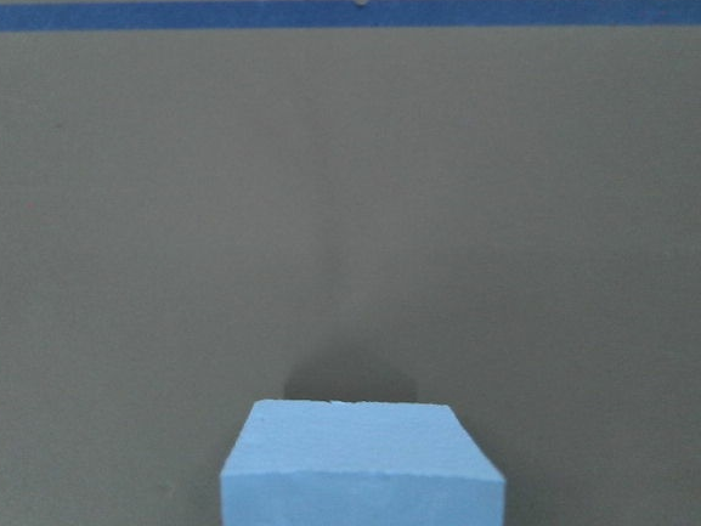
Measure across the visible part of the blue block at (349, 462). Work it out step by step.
True size: about 5.9 cm
Edge pixels: (226, 462), (490, 462)
Size in the image = 490 - 226 = 264 px
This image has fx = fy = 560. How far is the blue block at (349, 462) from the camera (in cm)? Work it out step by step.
Distance from the camera = focal length * true size / size in the image = 560 * 5.9 / 264 = 12.5 cm
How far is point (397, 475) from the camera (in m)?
0.119
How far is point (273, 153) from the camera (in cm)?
19.9
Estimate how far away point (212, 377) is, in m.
0.196
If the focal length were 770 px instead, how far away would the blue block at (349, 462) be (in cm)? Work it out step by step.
Distance from the camera = focal length * true size / size in the image = 770 * 5.9 / 264 = 17.2 cm
